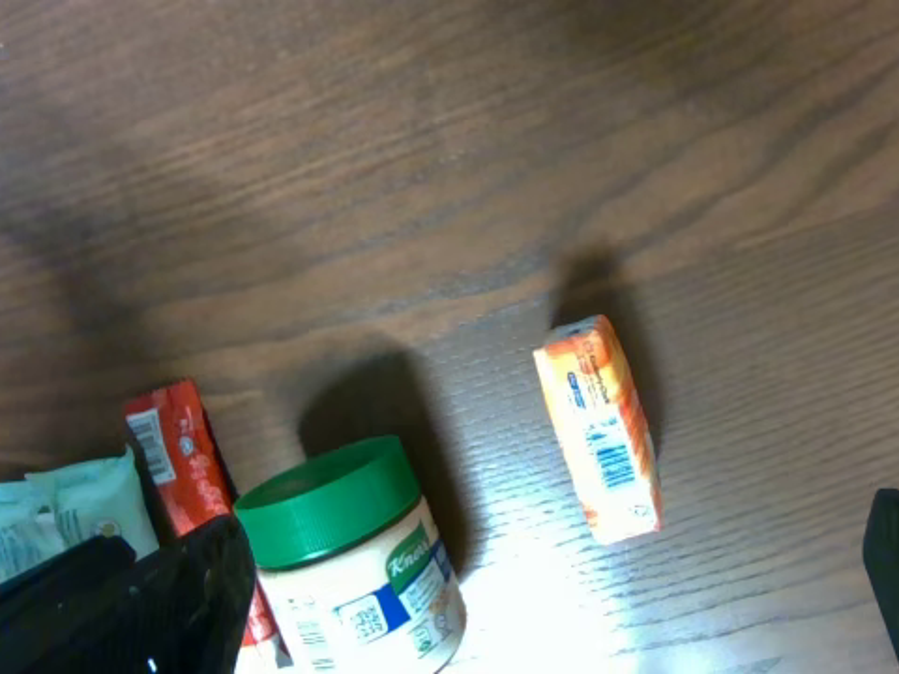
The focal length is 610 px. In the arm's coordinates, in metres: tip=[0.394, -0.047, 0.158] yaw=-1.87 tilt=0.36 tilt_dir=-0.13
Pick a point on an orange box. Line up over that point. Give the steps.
Orange box: at (589, 386)
Where the gripper would land: (564, 412)
Gap right in the picture ≈ 0.008 m
Gap up in the picture ≈ 0.009 m
Picture right, in the arm's axes = (cos(yaw), sin(yaw)) = (cos(-1.87), sin(-1.87)) = (-0.295, -0.956)
Picture up, in the arm's axes = (-sin(yaw), cos(yaw)) = (0.956, -0.295)
Move = gap right · picture right + gap up · picture up = 0.008 · (-0.295, -0.956) + 0.009 · (0.956, -0.295) = (0.006, -0.010) m
Target = tip + move = (0.394, -0.047) + (0.006, -0.010) = (0.400, -0.057) m
Distance to move = √(0.006² + (-0.010)²) = 0.012 m
Lined up before moving (within 0.02 m)? 0.012 < 0.02, so yes
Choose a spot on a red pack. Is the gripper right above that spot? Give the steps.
Red pack: at (167, 422)
Where the gripper would land: (564, 412)
Gap right in the picture ≈ -0.177 m
Gap up in the picture ≈ -0.018 m
Picture right, in the arm's axes = (cos(yaw), sin(yaw)) = (cos(-1.87), sin(-1.87)) = (-0.295, -0.956)
Picture up, in the arm's axes = (-sin(yaw), cos(yaw)) = (0.956, -0.295)
Move = gap right · picture right + gap up · picture up = -0.177 · (-0.295, -0.956) + (-0.018) · (0.956, -0.295) = (0.035, 0.175) m
Target = tip + move = (0.394, -0.047) + (0.035, 0.175) = (0.429, 0.128) m
Distance to move = √(0.035² + 0.175²) = 0.178 m
Lined up (within 0.02 m)? 0.178 ≥ 0.02, so no
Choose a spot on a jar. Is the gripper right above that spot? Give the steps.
Jar: at (354, 571)
Where the gripper would land: (564, 412)
Gap right in the picture ≈ -0.072 m
Gap up in the picture ≈ -0.056 m
Picture right, in the arm's axes = (cos(yaw), sin(yaw)) = (cos(-1.87), sin(-1.87)) = (-0.295, -0.956)
Picture up, in the arm's axes = (-sin(yaw), cos(yaw)) = (0.956, -0.295)
Move = gap right · picture right + gap up · picture up = -0.072 · (-0.295, -0.956) + (-0.056) · (0.956, -0.295) = (-0.032, 0.085) m
Target = tip + move = (0.394, -0.047) + (-0.032, 0.085) = (0.362, 0.038) m
Distance to move = √((-0.032)² + 0.085²) = 0.091 m
Lined up (within 0.02 m)? 0.091 ≥ 0.02, so no
